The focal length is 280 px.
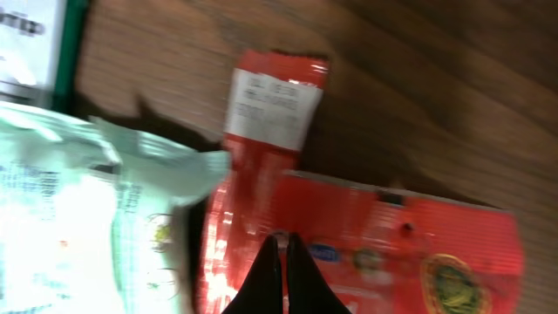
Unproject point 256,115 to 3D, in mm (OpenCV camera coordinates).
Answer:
(-8, -16, 111)

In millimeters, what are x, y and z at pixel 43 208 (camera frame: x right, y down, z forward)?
(-81, 18, 98)

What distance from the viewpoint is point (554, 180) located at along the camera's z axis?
0.413ft

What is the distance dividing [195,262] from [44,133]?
0.074m

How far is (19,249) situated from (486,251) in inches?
7.39

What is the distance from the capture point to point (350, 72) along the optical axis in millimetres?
115

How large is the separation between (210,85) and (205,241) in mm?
62

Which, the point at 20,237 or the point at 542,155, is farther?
the point at 542,155

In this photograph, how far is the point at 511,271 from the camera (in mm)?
127

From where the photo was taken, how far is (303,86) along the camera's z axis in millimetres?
112

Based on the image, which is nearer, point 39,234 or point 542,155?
point 39,234

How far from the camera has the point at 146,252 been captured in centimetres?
9.5

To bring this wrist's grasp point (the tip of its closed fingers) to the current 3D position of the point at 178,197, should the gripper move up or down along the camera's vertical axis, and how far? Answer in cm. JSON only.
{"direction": "up", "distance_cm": 2.1}

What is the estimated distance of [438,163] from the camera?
123 mm

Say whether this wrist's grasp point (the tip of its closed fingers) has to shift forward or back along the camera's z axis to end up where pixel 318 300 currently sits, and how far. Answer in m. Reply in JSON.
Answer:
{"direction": "back", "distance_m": 0.038}

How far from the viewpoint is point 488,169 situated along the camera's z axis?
0.124 metres

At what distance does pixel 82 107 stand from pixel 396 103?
12.8 cm

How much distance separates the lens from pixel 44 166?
97mm

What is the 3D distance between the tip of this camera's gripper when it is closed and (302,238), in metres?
0.023

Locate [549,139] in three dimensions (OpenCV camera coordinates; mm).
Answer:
(120, -7, 123)

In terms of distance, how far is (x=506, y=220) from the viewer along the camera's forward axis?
0.412 ft

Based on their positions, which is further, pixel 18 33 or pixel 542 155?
pixel 542 155

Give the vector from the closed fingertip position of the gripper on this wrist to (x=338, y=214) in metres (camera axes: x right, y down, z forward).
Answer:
(0.026, -0.011, 0.022)

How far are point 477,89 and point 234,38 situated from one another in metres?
0.103

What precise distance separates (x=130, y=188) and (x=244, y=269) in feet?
0.171
